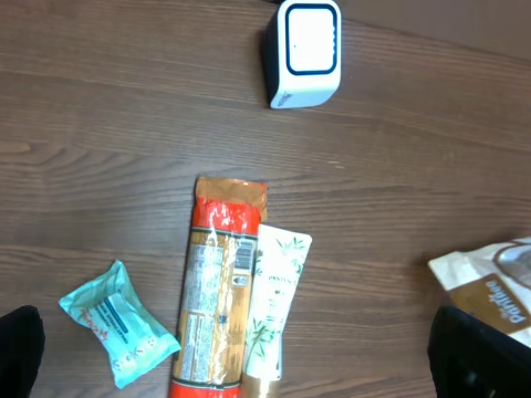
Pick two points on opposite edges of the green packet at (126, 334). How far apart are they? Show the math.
True size ≈ 12.5 cm
Edges: (90, 282), (150, 369)
Size in the image = √((150 - 90)² + (369 - 282)²) = 106 px
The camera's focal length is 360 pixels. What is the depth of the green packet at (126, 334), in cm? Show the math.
Depth = focal length × true size / size in the image = 360 × 12.5 / 106 = 42.5 cm
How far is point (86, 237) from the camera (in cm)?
44.2
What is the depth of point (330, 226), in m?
0.52
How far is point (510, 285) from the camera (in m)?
0.46
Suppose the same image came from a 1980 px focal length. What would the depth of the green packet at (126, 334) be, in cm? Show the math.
Depth = focal length × true size / size in the image = 1980 × 12.5 / 106 = 233.5 cm
